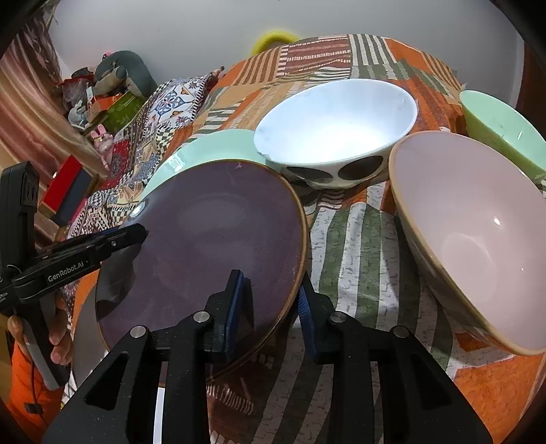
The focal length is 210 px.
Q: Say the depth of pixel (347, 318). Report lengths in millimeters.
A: about 74 mm
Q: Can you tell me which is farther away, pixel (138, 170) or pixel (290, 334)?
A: pixel (138, 170)
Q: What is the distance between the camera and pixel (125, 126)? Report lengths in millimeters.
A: about 645 mm
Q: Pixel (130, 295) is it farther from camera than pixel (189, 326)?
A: yep
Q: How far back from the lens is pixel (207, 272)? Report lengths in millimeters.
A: about 139 mm
